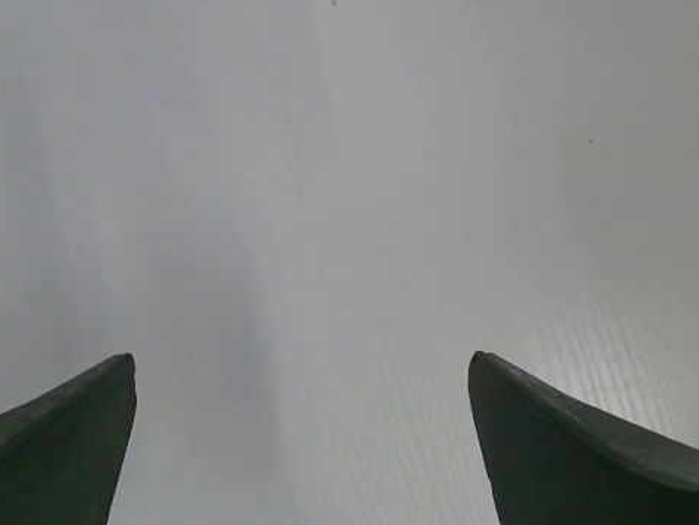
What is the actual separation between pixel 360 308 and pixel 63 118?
0.183m

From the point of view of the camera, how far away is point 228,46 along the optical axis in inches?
12.00

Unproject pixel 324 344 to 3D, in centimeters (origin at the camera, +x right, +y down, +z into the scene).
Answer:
(-1.2, 4.0, 27.9)

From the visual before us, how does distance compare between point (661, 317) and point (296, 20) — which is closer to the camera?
point (661, 317)

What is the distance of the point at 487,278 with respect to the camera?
0.941 ft

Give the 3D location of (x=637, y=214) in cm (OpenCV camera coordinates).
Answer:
(14.0, -2.3, 29.5)

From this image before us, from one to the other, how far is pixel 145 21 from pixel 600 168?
24.6 centimetres

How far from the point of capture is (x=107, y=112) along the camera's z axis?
0.297 meters

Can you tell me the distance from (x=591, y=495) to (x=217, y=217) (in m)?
0.233

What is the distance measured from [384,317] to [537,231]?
0.283 feet

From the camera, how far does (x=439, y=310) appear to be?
284 millimetres

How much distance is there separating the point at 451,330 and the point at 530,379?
0.521ft

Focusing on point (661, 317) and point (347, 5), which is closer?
point (661, 317)

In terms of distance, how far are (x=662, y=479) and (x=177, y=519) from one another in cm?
24.3

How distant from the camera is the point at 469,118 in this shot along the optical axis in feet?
0.989

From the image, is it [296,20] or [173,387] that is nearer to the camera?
[173,387]

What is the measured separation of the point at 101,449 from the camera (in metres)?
0.119

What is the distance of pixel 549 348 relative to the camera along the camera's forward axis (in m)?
0.282

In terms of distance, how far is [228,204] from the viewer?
29.0cm

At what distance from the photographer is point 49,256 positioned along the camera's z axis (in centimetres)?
28.2

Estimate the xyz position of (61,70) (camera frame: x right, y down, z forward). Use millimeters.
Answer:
(-151, -101, 300)
